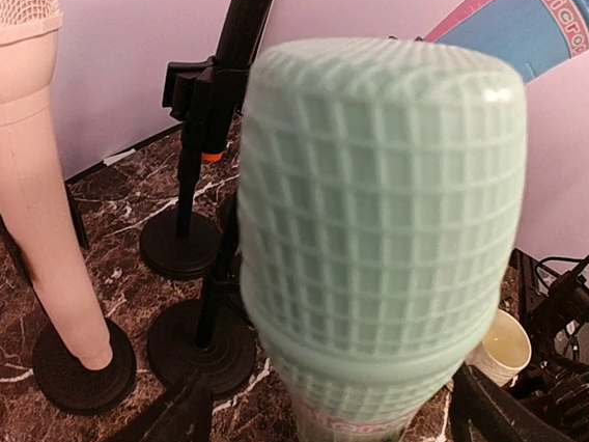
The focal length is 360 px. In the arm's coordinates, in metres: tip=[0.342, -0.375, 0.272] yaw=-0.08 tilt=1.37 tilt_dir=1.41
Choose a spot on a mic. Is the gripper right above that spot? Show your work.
Mic: at (552, 5)
Going straight down, the gripper lands: below the image
Offset right in the image ~ 0.038 m
Offset up in the image ~ 0.065 m
Image right, in the arm's axes = (cos(yaw), sin(yaw)) = (cos(-0.08), sin(-0.08)) = (0.997, -0.080)
Image up, in the arm's axes = (-sin(yaw), cos(yaw)) = (0.080, 0.997)
Move = offset right * image right + offset up * image up = 0.038 * (0.997, -0.080) + 0.065 * (0.080, 0.997) = (0.043, 0.062) m
New position = tip + move = (0.342, -0.375) + (0.043, 0.062) = (0.385, -0.313) m
Length of the move = sqrt(0.043**2 + 0.062**2) = 0.075 m
Lined up (within 0.02 m)? 0.075 >= 0.02, so no
